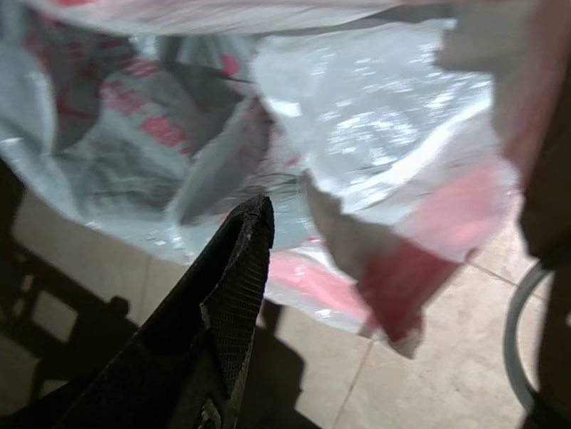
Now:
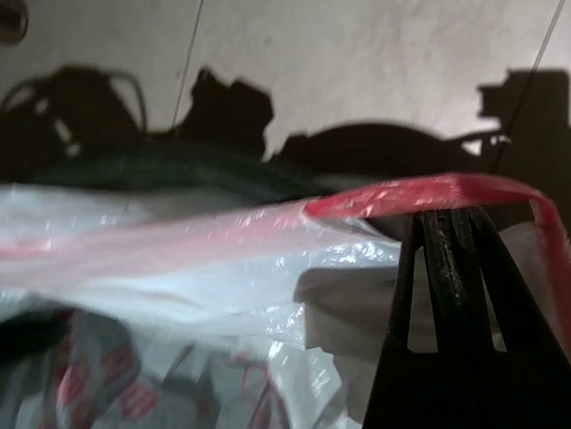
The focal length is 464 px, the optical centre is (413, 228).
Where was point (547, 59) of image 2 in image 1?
out of view
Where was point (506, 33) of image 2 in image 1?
out of view
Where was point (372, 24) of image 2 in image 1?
out of view
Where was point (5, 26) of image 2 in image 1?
out of view
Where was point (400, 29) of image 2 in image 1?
out of view
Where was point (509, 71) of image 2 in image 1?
out of view
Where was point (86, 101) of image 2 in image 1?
out of view
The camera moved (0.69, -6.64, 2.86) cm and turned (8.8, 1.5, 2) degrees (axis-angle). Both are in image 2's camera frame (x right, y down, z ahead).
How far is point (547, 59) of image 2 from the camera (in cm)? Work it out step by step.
In image 1: out of view, so can't triangulate
Depth by eye ≈ 36.1 cm
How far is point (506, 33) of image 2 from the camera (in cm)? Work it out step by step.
In image 1: out of view, so can't triangulate
Depth by eye ≈ 36.5 cm
